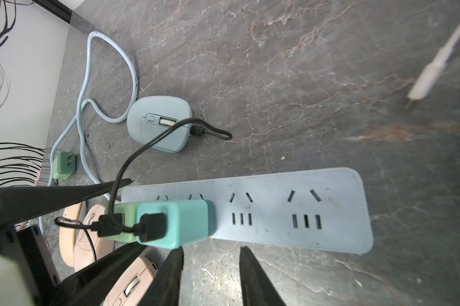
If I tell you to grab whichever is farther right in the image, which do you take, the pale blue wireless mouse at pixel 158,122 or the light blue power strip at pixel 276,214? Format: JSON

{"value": "the light blue power strip"}

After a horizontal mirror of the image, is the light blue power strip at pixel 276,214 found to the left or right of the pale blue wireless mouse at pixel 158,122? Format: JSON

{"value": "left"}

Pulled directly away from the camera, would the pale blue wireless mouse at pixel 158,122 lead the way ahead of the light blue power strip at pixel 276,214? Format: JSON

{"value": "yes"}

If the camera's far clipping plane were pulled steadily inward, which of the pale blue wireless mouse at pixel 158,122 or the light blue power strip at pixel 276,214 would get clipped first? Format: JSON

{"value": "the pale blue wireless mouse"}

